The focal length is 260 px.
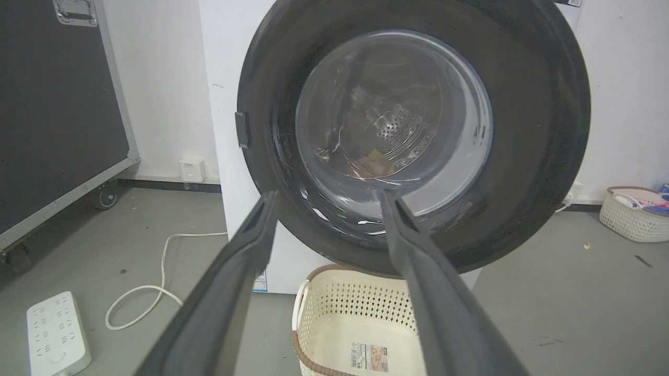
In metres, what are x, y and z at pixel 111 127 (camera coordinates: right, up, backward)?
(-0.851, 0.212, -0.955)

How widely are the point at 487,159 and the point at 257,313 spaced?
628 mm

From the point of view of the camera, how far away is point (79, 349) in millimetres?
513

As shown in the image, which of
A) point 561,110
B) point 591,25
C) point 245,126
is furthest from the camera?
point 591,25

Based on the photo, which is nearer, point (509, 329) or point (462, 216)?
point (462, 216)

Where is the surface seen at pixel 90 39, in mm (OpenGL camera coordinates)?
(-822, 483, -816)

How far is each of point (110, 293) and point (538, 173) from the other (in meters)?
1.011

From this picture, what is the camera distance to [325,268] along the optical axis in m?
0.590

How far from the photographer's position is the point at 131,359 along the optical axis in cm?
52.7

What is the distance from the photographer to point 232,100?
1.471 ft

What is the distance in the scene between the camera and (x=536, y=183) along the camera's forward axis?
359 millimetres

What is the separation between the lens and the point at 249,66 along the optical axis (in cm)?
40.4

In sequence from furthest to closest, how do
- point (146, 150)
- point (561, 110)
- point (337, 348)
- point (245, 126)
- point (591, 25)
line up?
point (146, 150), point (591, 25), point (337, 348), point (245, 126), point (561, 110)

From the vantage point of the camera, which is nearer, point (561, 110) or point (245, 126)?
point (561, 110)

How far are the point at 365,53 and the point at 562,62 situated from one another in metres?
0.269

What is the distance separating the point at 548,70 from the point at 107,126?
1287 millimetres

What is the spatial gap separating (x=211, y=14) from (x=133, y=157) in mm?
968

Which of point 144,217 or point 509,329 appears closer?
point 509,329

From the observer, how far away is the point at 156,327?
59.7 centimetres

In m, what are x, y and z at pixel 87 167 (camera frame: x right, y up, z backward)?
(-0.858, 0.052, -0.862)

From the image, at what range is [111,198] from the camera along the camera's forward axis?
1.030 meters

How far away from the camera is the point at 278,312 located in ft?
2.147

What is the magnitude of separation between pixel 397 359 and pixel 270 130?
0.562m
